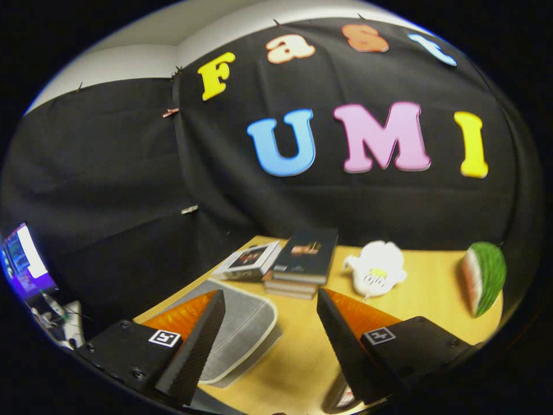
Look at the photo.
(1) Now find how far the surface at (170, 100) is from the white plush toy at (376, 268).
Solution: 164.0 centimetres.
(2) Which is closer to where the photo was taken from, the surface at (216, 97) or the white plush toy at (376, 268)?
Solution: The white plush toy at (376, 268).
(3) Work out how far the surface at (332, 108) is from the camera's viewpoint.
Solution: 65.0 centimetres.
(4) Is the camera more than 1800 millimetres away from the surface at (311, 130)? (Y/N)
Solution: N.
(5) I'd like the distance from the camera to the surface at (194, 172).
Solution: 107.6 centimetres.
